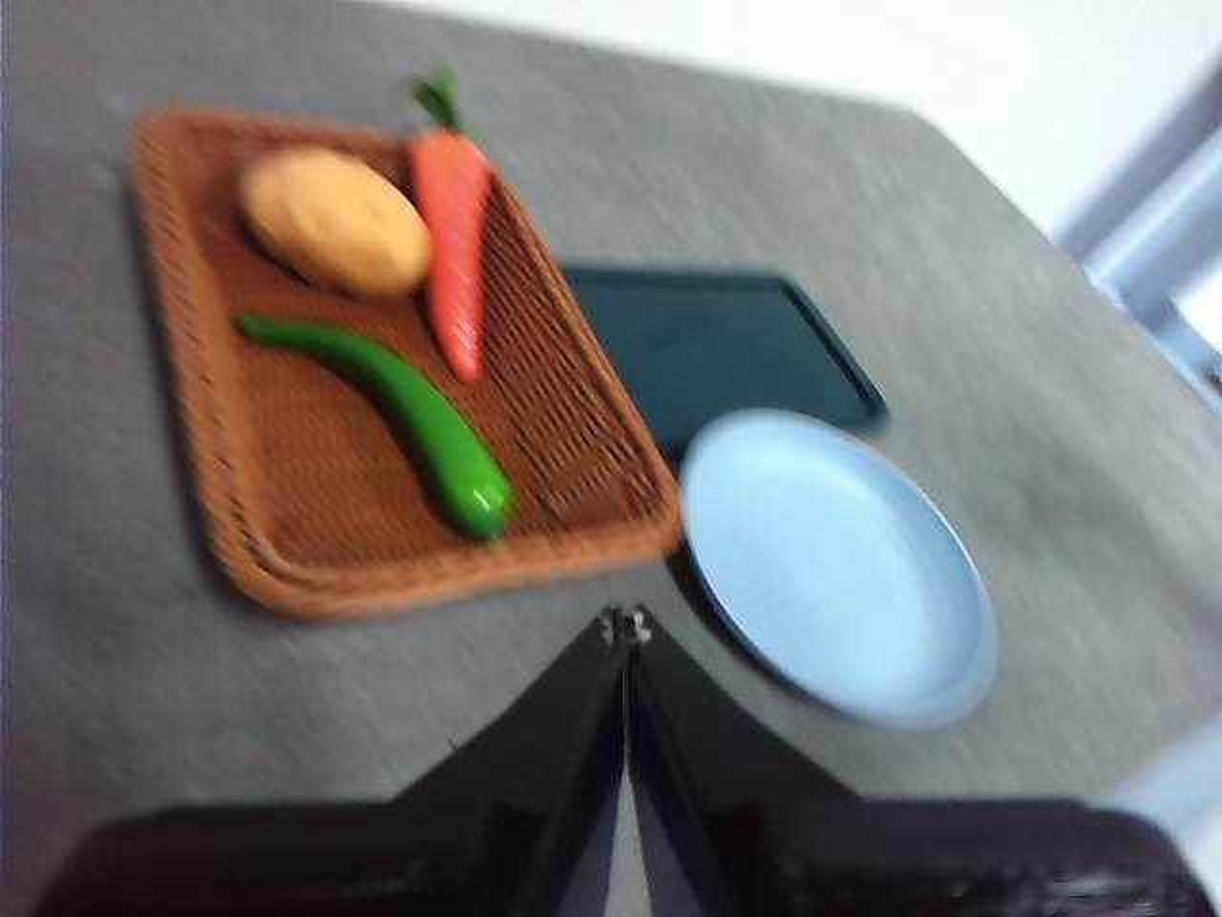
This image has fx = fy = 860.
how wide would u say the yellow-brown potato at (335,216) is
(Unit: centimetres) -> 6 cm.
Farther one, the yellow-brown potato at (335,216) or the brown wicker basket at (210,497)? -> The yellow-brown potato.
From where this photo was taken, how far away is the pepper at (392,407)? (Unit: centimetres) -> 40 cm.
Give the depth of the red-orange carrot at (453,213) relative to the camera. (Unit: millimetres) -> 461 mm.
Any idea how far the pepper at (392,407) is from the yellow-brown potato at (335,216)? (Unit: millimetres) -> 101 mm.
